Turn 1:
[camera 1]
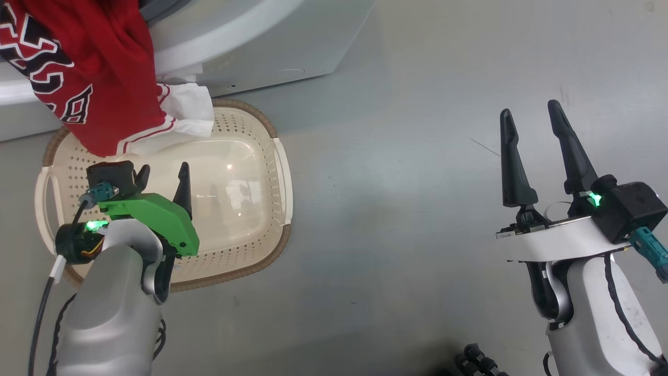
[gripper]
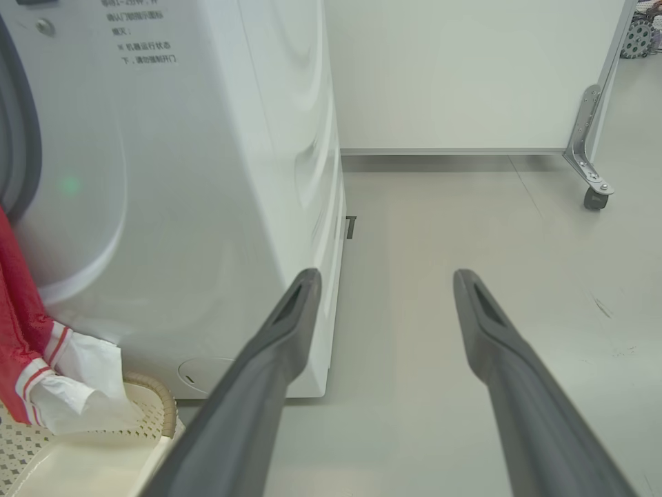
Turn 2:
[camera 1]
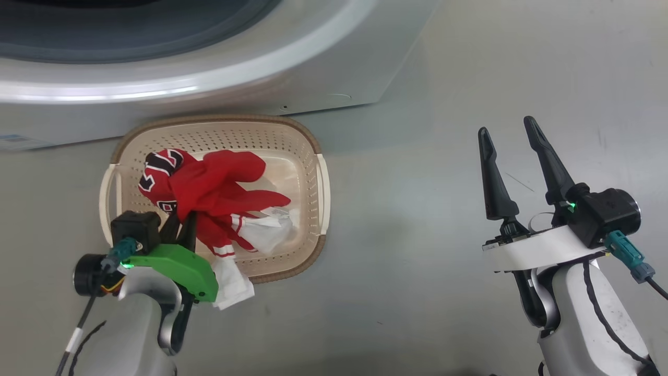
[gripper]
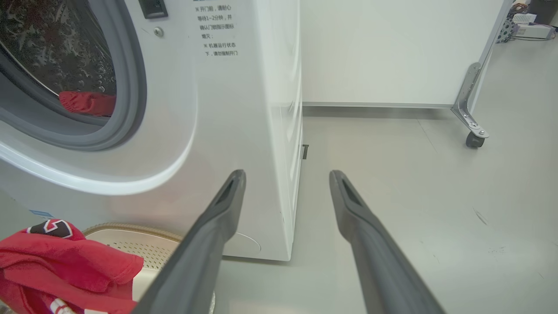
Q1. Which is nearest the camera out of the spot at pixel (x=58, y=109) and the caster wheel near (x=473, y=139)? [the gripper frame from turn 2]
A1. In the depth comparison of the spot at pixel (x=58, y=109) and the caster wheel near (x=473, y=139), the closer one is the spot at pixel (x=58, y=109).

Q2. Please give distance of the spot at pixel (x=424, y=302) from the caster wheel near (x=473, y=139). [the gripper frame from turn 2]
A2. The vector from the spot at pixel (x=424, y=302) to the caster wheel near (x=473, y=139) has a length of 86.7 centimeters.

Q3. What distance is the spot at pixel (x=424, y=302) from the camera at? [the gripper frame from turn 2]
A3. Seen from the camera, the spot at pixel (x=424, y=302) lies at a depth of 5.2 centimeters.

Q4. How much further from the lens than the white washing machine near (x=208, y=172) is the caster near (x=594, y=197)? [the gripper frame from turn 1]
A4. The distance from the camera to the caster near (x=594, y=197) exceeds that to the white washing machine near (x=208, y=172) by 45.4 centimeters.

